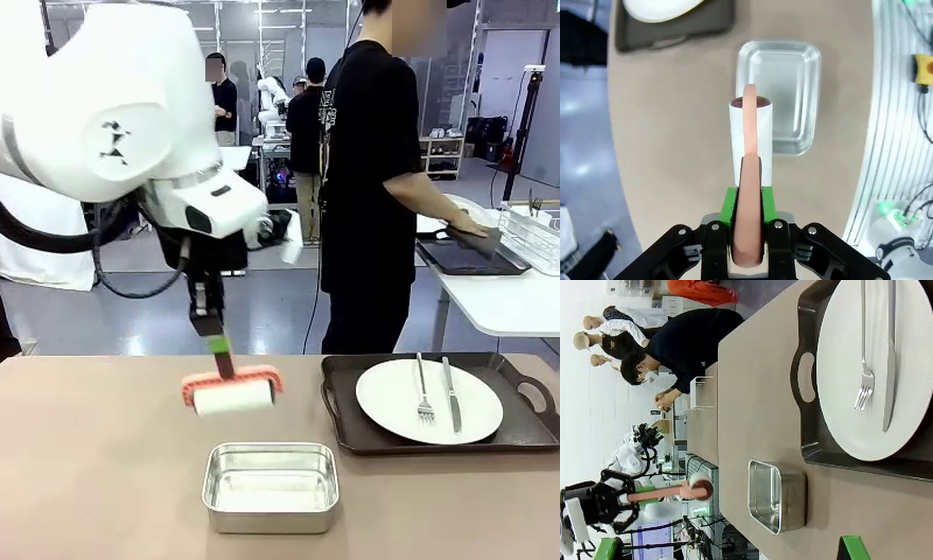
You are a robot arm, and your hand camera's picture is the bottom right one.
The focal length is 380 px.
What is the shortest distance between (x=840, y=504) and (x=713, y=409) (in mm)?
1697

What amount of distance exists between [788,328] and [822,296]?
0.552 ft

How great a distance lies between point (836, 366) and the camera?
55.7 cm

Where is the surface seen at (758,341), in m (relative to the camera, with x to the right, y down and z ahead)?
(0.030, -0.193, 0.936)

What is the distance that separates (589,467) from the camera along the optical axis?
4.081m

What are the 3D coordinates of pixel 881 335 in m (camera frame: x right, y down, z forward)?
(0.170, -0.108, 0.457)

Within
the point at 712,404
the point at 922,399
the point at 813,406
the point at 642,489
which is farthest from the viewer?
the point at 712,404

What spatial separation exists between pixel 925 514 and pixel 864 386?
0.186 meters

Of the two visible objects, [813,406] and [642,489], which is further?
[642,489]

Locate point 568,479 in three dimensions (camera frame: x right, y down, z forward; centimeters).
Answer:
(-203.0, 66.1, 399.8)

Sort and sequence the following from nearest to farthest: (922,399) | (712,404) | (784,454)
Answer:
(922,399) < (784,454) < (712,404)

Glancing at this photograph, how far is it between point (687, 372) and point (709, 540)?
1105mm

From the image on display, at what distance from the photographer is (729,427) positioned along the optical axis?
46.65 inches

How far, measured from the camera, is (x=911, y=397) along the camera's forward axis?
40.2 cm

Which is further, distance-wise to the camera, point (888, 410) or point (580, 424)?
point (580, 424)

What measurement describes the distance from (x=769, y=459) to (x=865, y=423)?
40.0cm

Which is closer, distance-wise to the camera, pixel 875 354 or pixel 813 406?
pixel 875 354

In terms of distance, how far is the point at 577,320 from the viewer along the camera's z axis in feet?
13.200

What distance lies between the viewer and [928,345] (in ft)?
1.217

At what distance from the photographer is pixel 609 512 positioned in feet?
2.244

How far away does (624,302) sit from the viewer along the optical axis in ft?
13.839

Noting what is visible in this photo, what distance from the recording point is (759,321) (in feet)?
3.036

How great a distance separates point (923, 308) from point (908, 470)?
7.16 inches
